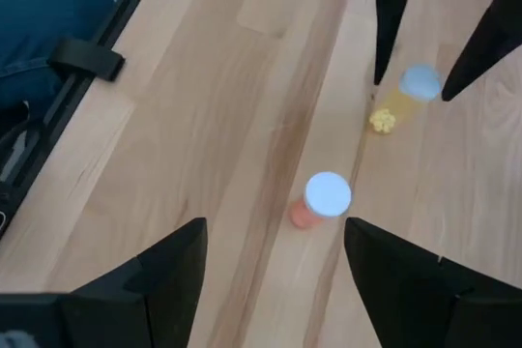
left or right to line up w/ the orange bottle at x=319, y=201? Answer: For the orange bottle at x=319, y=201, it's right.
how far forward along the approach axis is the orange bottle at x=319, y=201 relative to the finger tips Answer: Estimated 6.2 cm.
